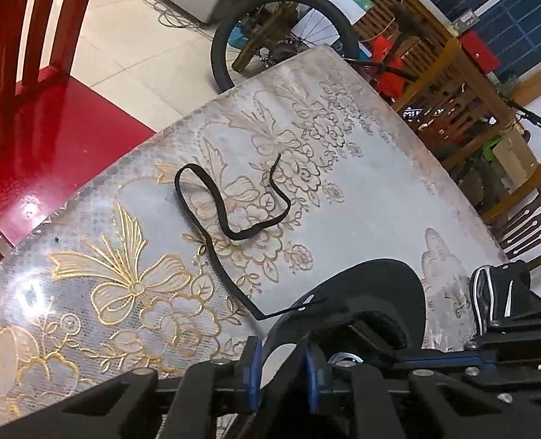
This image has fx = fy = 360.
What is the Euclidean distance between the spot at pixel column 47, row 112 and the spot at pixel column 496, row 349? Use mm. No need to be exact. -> That's roughly 804 mm.
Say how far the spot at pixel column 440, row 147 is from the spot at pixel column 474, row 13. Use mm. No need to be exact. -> roughly 1175 mm
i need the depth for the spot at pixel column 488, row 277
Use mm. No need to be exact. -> 499 mm, roughly.
